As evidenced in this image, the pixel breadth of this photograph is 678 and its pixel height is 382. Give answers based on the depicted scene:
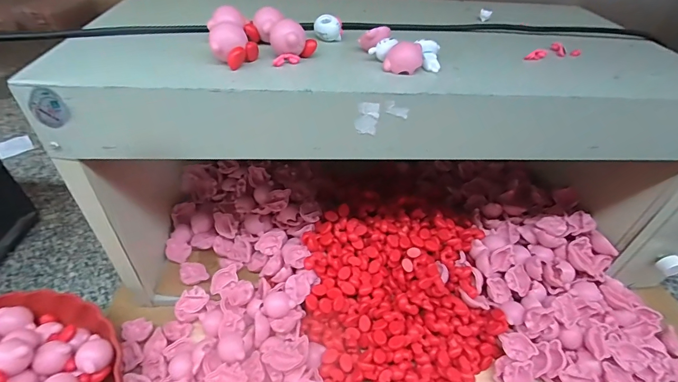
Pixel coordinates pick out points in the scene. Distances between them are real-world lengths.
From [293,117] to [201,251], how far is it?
270 millimetres

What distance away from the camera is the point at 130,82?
0.807ft

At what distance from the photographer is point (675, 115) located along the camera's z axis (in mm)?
297

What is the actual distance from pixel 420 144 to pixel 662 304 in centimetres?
42.8

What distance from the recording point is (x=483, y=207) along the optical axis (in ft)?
1.611

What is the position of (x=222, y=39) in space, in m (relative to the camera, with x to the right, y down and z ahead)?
(-0.086, -0.113, 0.263)

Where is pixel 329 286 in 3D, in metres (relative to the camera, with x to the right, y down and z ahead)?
(-0.011, 0.109, 0.404)

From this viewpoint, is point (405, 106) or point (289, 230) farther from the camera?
point (289, 230)

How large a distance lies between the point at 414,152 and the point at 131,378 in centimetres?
34.7

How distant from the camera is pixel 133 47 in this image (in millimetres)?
286

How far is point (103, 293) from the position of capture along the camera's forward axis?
0.432 meters

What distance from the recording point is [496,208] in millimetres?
478

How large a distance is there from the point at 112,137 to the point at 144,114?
33 millimetres

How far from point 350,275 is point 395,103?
21.7cm

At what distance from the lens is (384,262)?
16.55 inches

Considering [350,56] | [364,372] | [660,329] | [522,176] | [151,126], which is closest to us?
[151,126]

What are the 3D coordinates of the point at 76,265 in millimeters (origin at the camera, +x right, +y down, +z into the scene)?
(-339, 97, 457)

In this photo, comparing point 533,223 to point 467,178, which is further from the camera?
point 467,178

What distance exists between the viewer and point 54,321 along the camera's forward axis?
37.1 cm

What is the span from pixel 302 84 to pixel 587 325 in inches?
15.66

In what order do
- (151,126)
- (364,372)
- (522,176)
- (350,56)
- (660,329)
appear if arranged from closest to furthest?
(151,126), (350,56), (364,372), (660,329), (522,176)

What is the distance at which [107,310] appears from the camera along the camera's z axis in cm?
41.5

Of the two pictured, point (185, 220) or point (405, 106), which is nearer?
point (405, 106)
